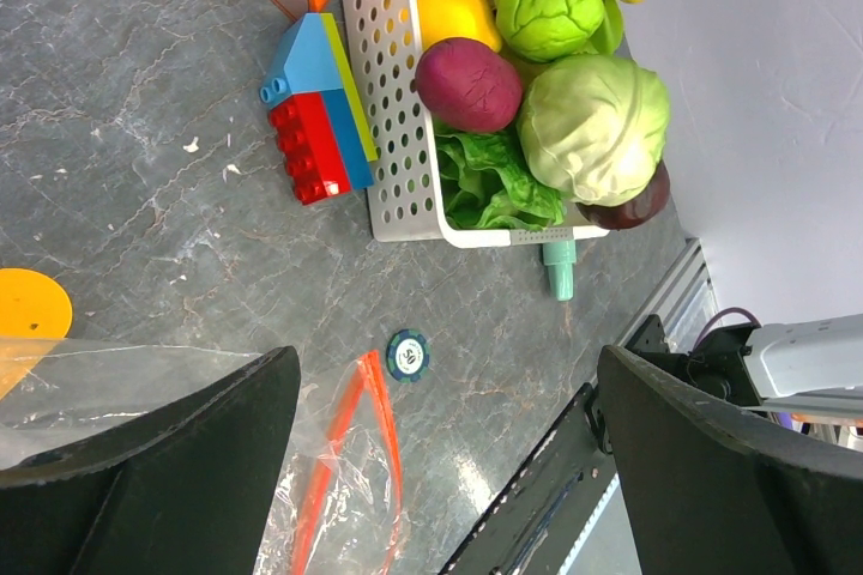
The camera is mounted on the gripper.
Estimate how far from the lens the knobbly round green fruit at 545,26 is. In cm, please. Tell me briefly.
30.8 centimetres, roughly.

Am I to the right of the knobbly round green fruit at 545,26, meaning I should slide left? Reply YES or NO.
NO

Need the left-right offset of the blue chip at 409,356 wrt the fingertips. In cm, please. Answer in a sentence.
That's 3.1 centimetres left.

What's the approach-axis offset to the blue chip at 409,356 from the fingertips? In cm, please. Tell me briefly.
12.9 centimetres forward.

